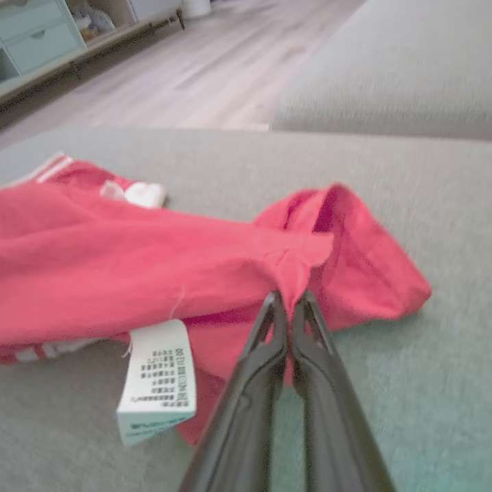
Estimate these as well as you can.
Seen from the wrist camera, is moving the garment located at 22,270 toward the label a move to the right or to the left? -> Right
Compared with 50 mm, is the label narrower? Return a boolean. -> True
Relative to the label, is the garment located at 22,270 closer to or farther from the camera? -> Farther
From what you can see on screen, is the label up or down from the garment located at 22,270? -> Down
